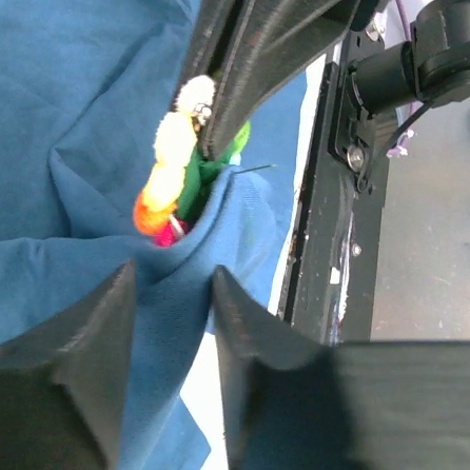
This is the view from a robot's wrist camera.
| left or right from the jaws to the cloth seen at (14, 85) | left |
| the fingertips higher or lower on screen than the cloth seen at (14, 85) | lower |
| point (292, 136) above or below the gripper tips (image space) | above |
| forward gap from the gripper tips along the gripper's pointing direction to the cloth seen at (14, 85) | 4.8 inches |
